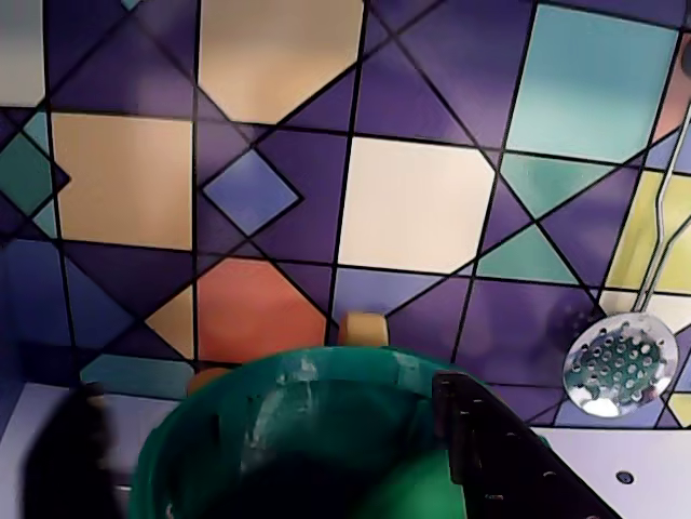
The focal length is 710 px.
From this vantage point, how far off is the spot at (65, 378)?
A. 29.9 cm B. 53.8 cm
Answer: B
